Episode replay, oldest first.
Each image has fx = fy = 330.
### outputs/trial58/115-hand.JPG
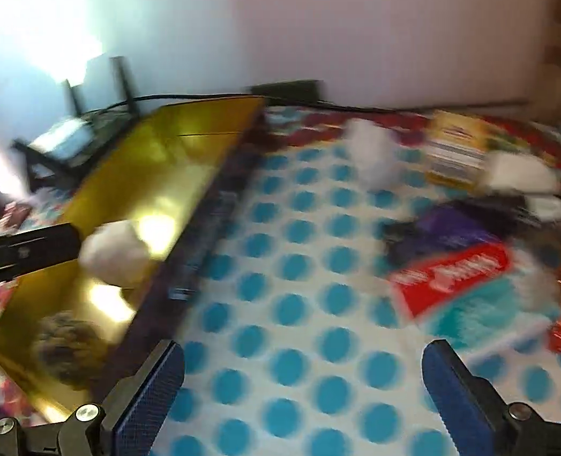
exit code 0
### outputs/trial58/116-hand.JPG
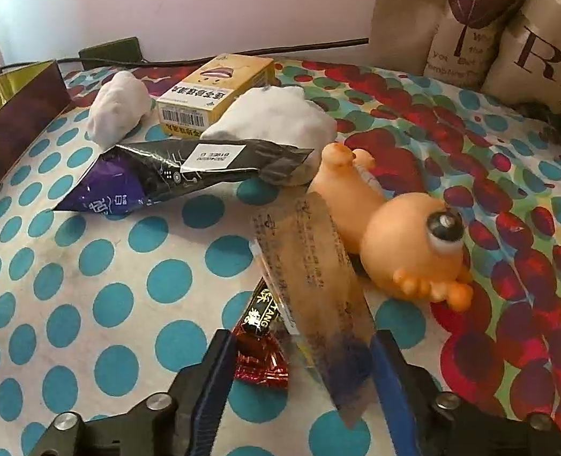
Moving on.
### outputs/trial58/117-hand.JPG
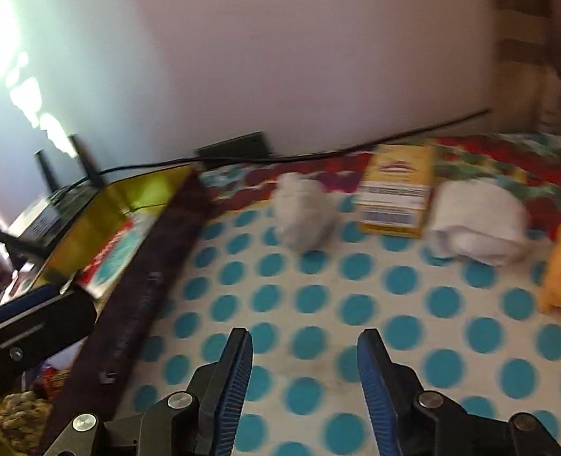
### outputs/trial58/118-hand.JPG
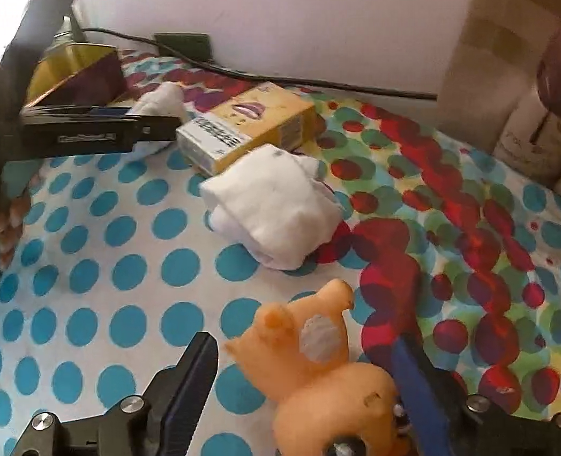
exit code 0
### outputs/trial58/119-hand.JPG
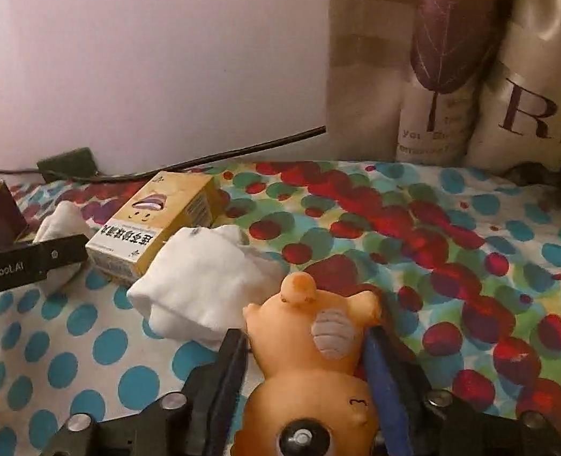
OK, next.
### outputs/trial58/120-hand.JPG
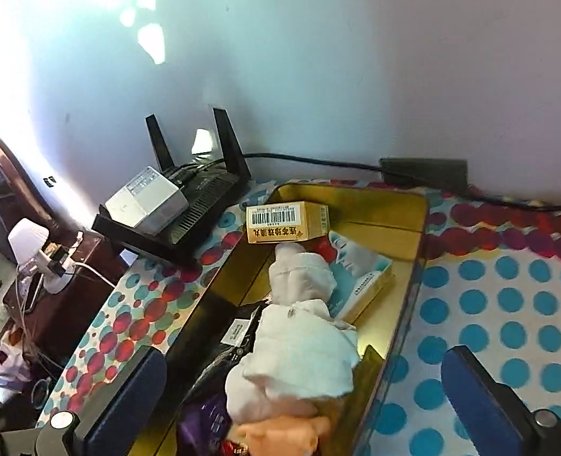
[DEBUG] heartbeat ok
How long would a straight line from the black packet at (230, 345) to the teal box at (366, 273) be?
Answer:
0.12 m
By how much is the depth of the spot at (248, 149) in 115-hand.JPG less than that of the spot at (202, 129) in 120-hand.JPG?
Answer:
0.15 m
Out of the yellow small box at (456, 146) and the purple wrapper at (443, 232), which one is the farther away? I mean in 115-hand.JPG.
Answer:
The yellow small box
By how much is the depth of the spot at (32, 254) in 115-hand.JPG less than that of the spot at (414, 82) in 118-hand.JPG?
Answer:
0.13 m
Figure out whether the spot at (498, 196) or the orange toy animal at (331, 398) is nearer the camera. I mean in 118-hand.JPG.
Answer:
The orange toy animal at (331, 398)
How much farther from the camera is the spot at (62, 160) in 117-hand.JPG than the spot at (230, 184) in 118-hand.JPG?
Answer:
0.32 m
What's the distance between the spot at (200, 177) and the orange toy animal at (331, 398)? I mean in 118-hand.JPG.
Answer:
0.17 m
